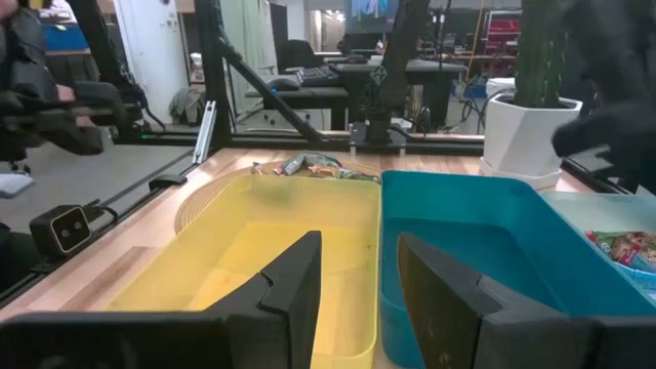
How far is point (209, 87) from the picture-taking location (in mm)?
731

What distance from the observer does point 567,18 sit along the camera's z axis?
0.32 m

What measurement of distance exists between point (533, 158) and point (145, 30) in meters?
4.07

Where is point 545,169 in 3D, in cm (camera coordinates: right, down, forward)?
(36.3, -2.8, 55.2)

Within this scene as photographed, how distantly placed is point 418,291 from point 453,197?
1.286ft

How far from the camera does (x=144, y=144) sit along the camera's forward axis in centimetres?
82.5

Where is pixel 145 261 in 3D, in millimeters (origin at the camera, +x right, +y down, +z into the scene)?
(-215, 88, 385)

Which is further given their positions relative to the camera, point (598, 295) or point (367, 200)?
point (367, 200)

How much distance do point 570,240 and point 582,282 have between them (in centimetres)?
4.0

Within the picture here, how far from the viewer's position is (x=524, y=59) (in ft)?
1.76

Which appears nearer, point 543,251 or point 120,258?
point 543,251

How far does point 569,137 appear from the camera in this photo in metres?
0.28

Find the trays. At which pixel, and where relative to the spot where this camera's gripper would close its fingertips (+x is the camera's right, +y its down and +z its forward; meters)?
[353,272], offset (0.016, 0.077, 0.261)

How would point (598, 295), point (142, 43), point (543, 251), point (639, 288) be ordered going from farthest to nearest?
point (142, 43), point (543, 251), point (598, 295), point (639, 288)

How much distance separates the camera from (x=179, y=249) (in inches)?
12.52

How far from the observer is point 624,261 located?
0.35m

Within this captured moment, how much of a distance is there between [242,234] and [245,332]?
1.359 feet

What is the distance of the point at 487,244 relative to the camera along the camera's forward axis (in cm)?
41.4
